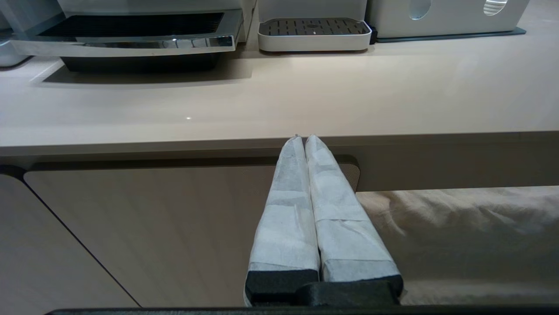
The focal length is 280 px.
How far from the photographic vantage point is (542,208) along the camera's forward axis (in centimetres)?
62.5

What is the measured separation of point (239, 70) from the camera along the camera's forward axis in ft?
1.399

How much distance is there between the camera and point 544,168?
1.163ft

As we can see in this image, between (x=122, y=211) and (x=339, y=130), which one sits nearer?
(x=339, y=130)

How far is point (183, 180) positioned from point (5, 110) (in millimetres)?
252

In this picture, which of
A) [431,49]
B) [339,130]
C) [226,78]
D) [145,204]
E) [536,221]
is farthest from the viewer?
[536,221]

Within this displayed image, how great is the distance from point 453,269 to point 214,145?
666 millimetres

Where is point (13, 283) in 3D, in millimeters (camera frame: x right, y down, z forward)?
(-489, 224, 515)

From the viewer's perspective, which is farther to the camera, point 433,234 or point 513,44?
point 433,234

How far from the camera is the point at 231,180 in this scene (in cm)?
34.0

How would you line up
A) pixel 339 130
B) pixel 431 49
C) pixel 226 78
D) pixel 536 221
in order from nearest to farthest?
pixel 339 130
pixel 226 78
pixel 431 49
pixel 536 221

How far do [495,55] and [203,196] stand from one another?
511mm

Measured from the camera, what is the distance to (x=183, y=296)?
0.572 meters

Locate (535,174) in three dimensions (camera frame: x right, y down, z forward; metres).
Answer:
(0.330, 0.017, 0.363)

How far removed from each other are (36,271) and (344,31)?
66.8 cm

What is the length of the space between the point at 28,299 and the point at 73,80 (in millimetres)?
471

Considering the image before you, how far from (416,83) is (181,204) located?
0.360 meters

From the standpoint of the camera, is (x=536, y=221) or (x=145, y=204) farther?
(x=536, y=221)

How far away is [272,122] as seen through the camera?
32.6 centimetres

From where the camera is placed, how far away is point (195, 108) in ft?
1.155

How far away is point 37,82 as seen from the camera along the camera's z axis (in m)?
0.411

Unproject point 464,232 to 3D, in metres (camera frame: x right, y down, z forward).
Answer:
(0.419, 0.163, 0.641)

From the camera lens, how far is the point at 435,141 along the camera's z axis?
1.042 feet
